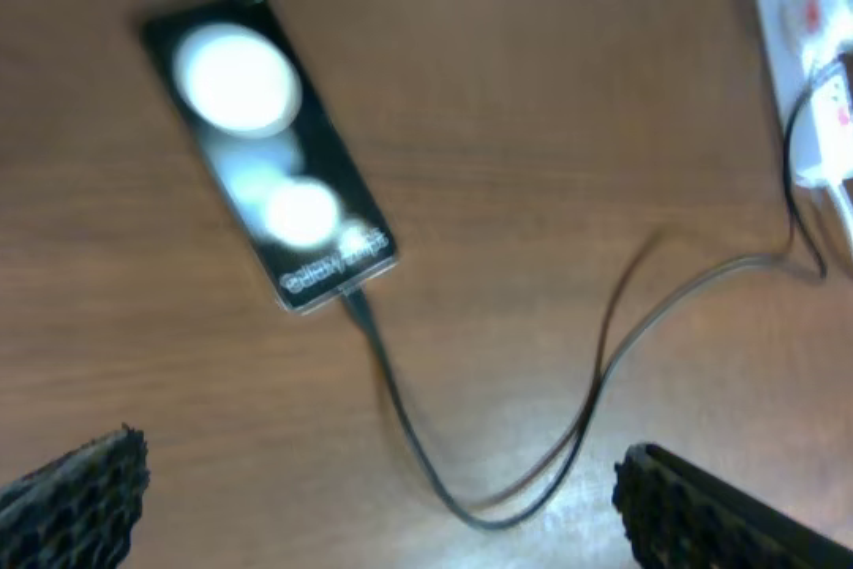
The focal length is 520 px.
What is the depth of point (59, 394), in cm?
22.0
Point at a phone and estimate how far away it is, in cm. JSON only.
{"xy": [231, 73], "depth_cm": 26.0}
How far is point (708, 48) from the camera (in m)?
0.417
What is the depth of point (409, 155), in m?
0.300
